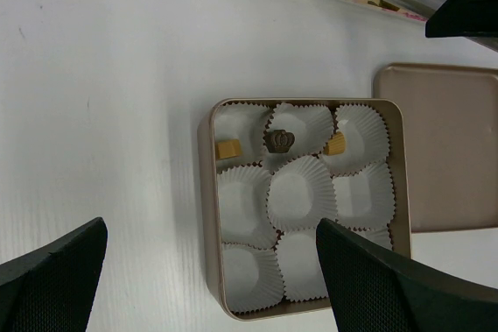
Give the along-axis distance from the fingertip plane to the white paper cup seen at <251, 273>. Use a full sentence.
=> Along the gripper's pointing direction, the white paper cup seen at <251, 273> lies ahead of the fingertips by 6.5 cm.
Looking at the image, is the white paper cup seen at <251, 273> situated on the gripper's left or right? Use a full sentence.
=> Measured against the claw, the white paper cup seen at <251, 273> lies right.
